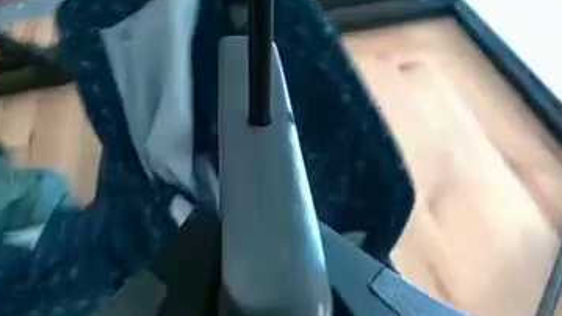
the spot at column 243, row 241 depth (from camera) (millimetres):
76
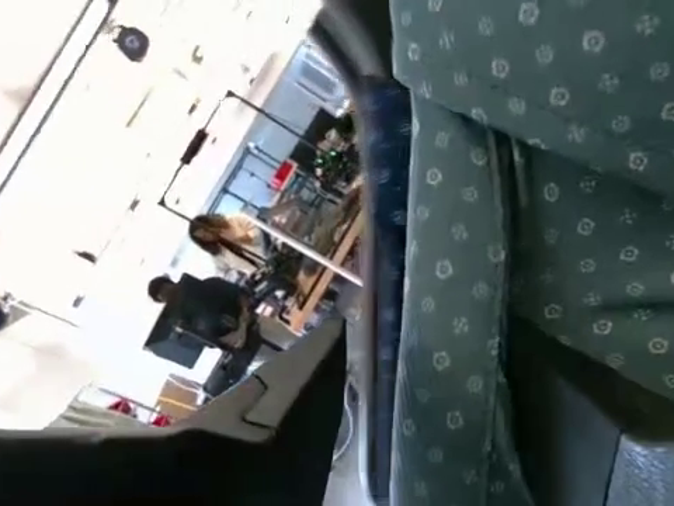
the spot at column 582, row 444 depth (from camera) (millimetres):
68
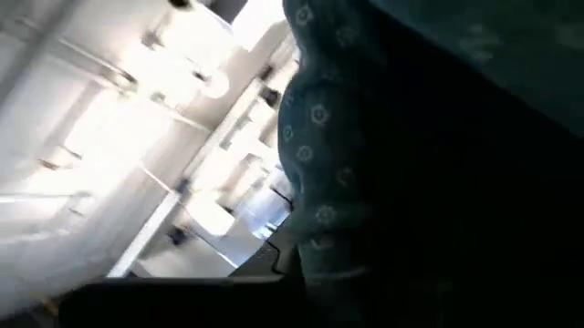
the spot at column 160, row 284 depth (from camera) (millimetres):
36
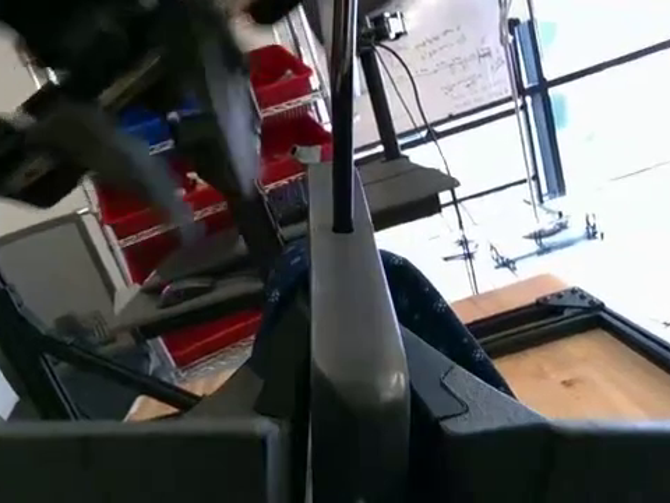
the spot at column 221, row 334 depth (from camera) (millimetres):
1927
